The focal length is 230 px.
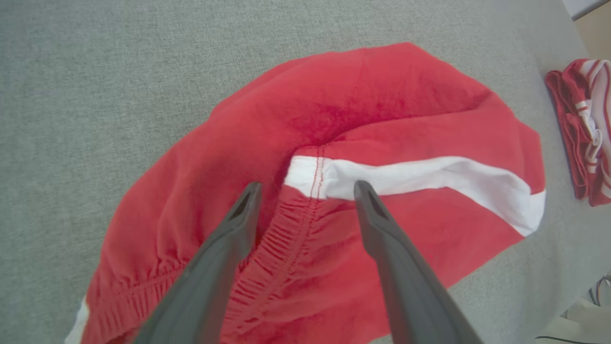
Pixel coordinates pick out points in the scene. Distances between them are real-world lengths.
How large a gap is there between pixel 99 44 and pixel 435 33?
281 millimetres

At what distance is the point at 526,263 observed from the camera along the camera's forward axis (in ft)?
0.74

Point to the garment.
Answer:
[334, 119]

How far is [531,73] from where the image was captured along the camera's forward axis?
0.860 ft

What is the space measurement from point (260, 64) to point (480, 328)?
297 millimetres

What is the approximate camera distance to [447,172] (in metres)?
0.13

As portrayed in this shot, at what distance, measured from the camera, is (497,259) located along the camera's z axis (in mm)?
211

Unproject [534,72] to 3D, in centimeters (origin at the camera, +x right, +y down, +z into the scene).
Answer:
(27.5, -13.3, 26.4)

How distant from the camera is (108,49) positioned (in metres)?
0.14

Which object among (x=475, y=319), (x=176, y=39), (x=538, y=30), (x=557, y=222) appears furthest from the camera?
(x=538, y=30)

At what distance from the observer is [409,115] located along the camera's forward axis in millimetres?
144

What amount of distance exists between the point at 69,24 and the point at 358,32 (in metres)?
0.21

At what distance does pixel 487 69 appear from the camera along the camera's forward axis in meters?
0.24

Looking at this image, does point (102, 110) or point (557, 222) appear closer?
point (102, 110)

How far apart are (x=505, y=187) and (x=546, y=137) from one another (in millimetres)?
196

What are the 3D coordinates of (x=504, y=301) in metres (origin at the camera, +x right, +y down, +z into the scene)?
(0.192, 0.116, 0.215)

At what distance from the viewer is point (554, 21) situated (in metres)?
0.32

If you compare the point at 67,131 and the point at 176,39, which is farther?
the point at 176,39
